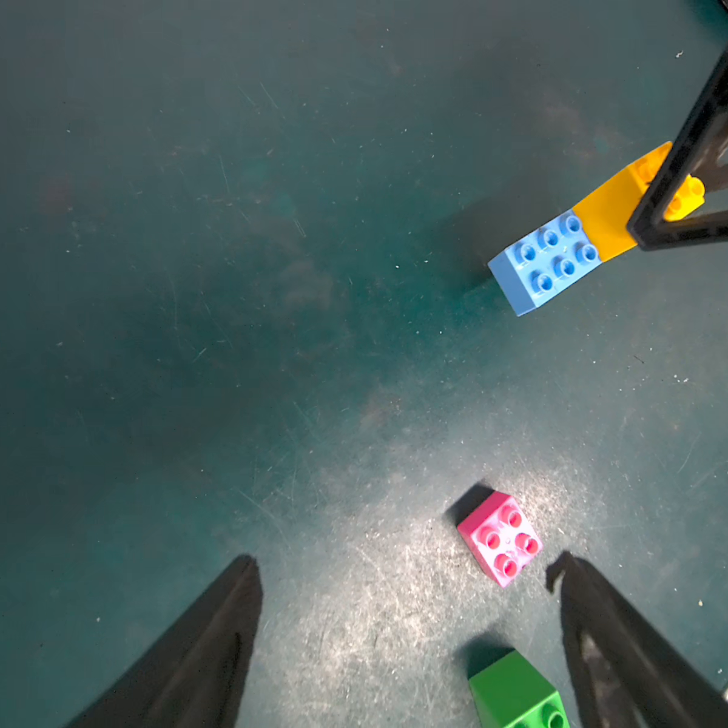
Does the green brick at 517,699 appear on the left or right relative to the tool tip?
Right.
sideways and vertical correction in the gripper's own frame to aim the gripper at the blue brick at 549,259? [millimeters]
Right by 69 mm, up by 37 mm.
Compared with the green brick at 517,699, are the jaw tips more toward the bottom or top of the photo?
Top.
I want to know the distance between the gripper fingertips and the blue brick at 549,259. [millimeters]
158 mm.
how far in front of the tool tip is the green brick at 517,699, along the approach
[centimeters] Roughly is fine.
4 cm.
